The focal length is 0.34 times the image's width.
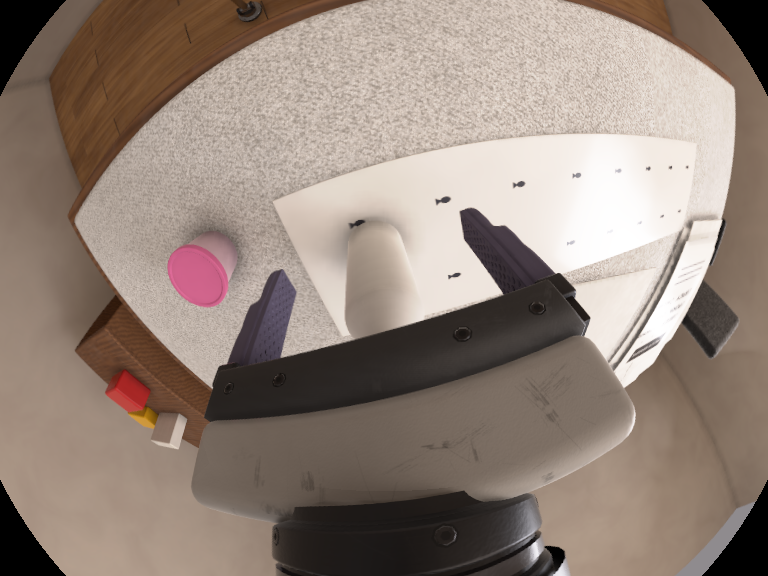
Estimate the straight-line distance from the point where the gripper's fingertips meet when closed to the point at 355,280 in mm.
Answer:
83

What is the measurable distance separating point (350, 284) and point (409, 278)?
2.13 inches

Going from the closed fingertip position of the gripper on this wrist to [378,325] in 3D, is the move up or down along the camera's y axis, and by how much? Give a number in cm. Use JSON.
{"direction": "down", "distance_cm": 4.9}

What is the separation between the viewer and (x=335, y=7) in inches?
6.92

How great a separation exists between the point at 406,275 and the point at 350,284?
2.04 inches

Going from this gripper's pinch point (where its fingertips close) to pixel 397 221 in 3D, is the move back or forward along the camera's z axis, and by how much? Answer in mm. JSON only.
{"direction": "forward", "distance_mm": 178}

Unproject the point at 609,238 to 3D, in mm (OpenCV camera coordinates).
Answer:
(447, -98, 369)

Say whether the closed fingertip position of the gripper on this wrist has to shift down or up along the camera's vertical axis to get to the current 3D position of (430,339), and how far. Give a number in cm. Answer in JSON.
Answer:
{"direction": "down", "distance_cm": 3.3}

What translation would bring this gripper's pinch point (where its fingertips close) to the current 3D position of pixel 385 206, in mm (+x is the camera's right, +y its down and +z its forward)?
(9, -82, 164)

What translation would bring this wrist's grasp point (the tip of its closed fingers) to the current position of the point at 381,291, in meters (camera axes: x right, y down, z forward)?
(0.005, 0.024, 0.054)

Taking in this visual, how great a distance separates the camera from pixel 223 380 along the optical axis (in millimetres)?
70

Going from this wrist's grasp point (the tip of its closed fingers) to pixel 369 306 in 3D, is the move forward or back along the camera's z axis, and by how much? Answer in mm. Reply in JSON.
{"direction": "forward", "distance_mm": 51}

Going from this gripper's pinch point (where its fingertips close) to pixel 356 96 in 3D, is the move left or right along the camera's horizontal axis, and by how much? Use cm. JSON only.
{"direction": "left", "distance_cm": 2.4}

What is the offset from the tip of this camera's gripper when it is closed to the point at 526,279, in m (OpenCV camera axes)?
(0.058, 0.018, -0.068)

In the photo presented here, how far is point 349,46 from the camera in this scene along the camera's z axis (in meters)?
0.19

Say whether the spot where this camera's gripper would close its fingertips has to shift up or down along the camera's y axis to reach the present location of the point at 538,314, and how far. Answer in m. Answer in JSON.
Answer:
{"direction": "down", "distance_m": 0.027}

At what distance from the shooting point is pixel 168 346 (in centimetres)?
44.0

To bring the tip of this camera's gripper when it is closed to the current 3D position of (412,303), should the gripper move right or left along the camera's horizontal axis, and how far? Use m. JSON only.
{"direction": "right", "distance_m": 0.030}

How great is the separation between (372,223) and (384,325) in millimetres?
160

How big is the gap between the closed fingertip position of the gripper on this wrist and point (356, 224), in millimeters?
187
